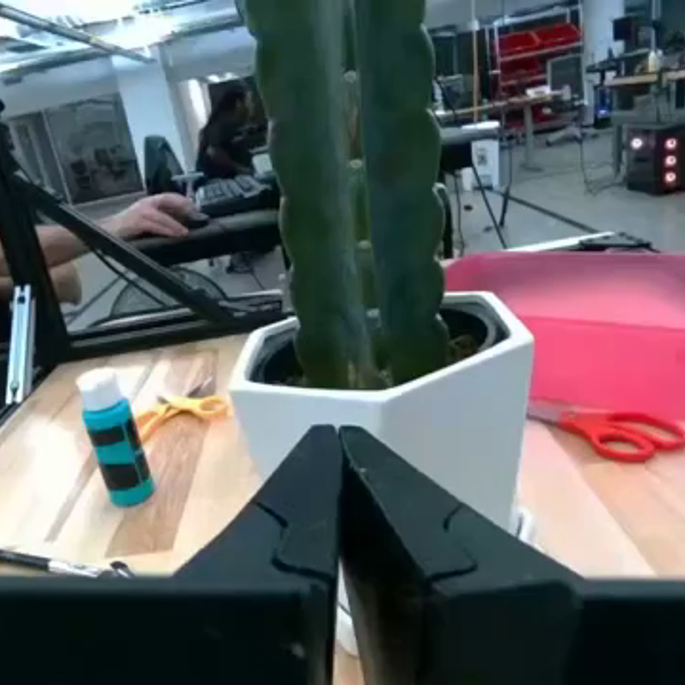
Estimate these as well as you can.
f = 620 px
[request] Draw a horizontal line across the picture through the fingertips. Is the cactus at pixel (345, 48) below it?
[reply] no
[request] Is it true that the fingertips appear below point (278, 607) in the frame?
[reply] no
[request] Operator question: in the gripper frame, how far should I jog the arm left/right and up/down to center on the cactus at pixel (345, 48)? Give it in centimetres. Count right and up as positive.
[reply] (1.4, 7.8)
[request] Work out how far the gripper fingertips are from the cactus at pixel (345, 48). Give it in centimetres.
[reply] 17.5
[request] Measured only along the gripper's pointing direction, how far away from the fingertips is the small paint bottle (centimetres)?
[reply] 29.2
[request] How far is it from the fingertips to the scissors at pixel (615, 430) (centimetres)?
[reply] 37.7
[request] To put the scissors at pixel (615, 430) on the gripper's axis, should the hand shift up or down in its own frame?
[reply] down
